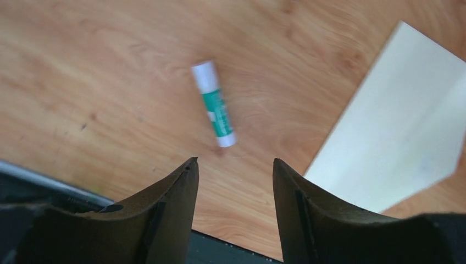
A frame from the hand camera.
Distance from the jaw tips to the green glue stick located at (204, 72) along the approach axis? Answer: Roughly 9.7cm ahead of the tips.
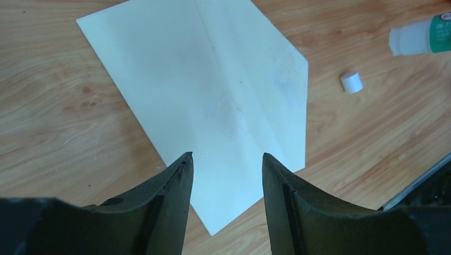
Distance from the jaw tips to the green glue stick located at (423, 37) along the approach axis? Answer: Roughly 3.5cm ahead of the tips.
